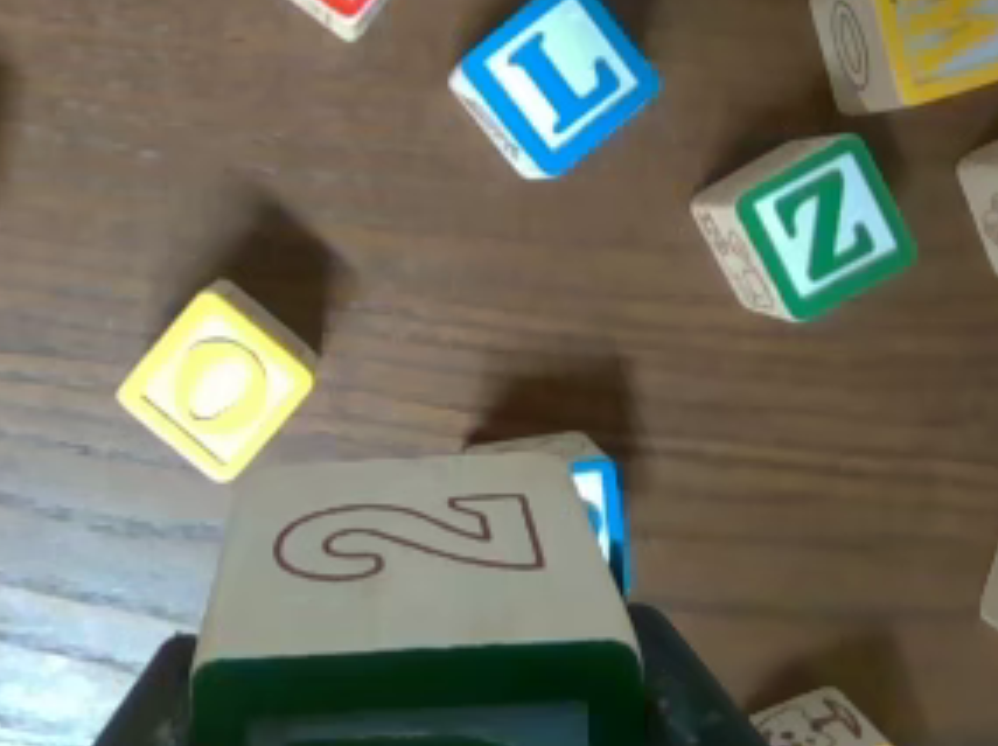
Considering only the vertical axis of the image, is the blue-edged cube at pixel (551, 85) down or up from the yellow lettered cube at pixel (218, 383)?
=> up
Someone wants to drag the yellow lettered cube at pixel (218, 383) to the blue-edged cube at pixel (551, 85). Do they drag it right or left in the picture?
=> right
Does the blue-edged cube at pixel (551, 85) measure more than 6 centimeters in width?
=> no
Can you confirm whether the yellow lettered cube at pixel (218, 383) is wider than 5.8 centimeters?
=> no
